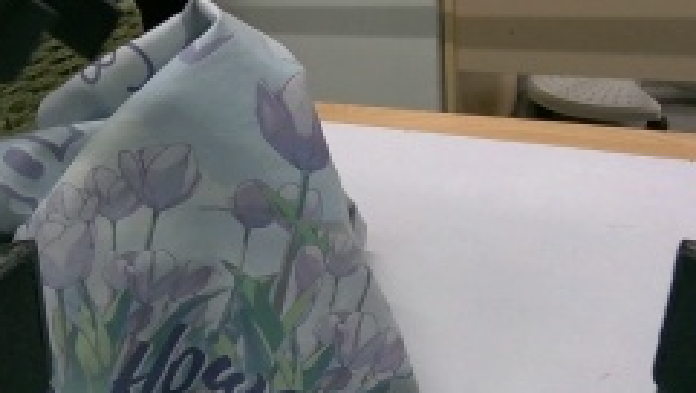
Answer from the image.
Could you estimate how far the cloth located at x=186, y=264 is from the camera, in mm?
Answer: The depth is 200 millimetres.
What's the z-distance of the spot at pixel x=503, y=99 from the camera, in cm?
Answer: The spot at pixel x=503, y=99 sits about 207.1 centimetres away.
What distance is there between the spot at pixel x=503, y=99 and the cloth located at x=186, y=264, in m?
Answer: Somewhere around 1.977 metres.
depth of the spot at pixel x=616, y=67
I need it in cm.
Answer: Estimated at 146.0 centimetres.
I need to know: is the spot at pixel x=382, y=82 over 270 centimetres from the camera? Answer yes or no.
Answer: no
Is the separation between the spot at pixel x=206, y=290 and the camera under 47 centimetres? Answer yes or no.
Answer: yes
